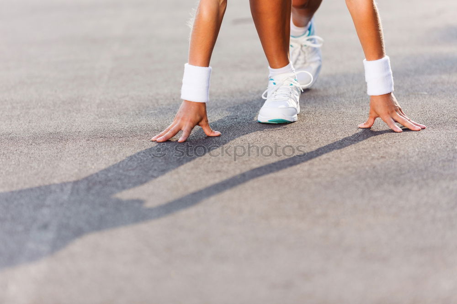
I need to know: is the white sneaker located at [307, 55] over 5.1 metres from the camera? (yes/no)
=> No.
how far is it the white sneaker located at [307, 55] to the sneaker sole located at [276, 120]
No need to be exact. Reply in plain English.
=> I'd say 0.4 metres.
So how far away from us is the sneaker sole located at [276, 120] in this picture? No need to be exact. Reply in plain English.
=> About 1.8 metres from the camera.
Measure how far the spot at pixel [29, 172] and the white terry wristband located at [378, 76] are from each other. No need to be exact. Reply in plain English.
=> Roughly 0.7 metres.
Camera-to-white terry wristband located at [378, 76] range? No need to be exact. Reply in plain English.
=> 1.6 metres.
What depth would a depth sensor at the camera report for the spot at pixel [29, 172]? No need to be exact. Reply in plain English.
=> About 1.5 metres.
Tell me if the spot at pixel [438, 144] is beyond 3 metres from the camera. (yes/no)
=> No.
